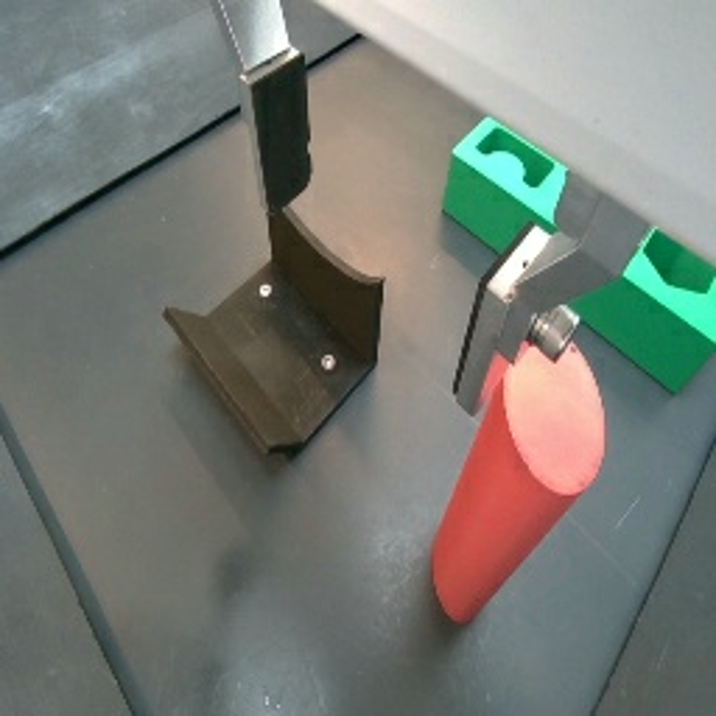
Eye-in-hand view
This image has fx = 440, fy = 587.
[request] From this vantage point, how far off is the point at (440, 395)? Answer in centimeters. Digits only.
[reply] 33.5
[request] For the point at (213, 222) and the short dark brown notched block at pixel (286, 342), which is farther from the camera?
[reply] point at (213, 222)
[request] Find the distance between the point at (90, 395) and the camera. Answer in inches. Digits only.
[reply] 12.9
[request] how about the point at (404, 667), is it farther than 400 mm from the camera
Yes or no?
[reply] no
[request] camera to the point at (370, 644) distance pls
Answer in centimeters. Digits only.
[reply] 25.8
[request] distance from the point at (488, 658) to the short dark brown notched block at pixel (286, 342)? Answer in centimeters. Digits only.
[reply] 21.3
